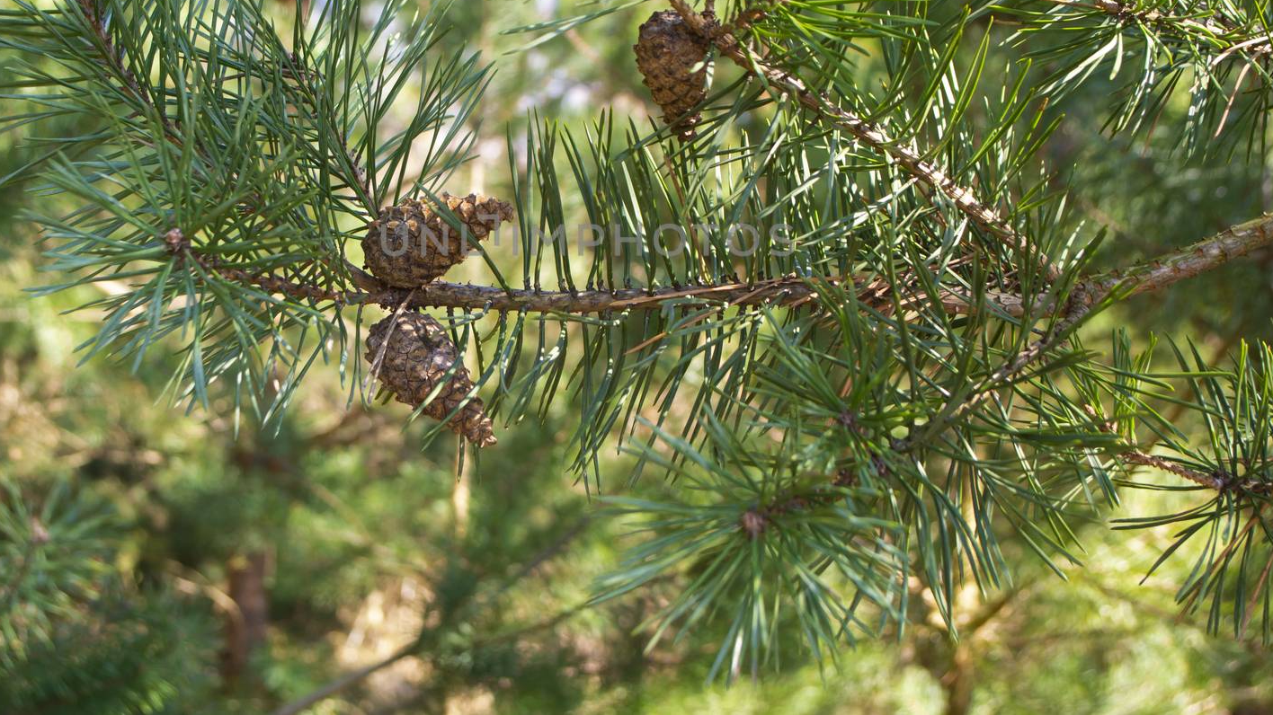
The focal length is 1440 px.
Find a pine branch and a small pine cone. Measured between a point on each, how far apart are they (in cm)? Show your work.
Pine branch: at (579, 298), depth ≈ 41.0 cm
Small pine cone: at (428, 237), depth ≈ 39.3 cm
Gap across the image ≈ 4.5 cm
Depth gap = 41.0 - 39.3 = 1.7 cm
Distance = sqrt(gap across the image^2 + depth gap^2) = sqrt(4.5^2 + 1.7^2) = 4.8 cm
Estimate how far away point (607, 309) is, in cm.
41.1
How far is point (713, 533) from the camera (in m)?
0.329
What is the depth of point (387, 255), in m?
0.395
